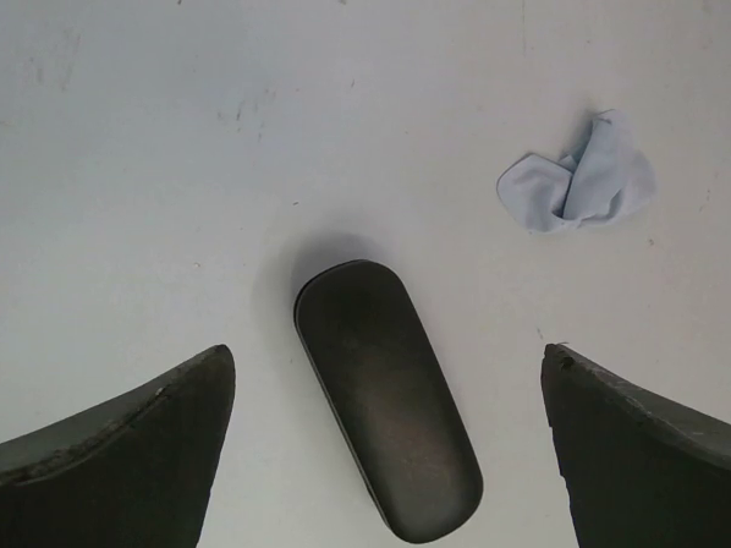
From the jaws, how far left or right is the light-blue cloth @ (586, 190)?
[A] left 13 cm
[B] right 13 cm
B
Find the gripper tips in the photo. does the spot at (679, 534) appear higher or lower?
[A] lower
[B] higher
A
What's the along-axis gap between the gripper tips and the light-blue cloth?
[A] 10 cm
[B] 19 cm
B
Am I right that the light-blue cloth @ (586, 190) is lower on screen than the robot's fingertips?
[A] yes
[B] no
B
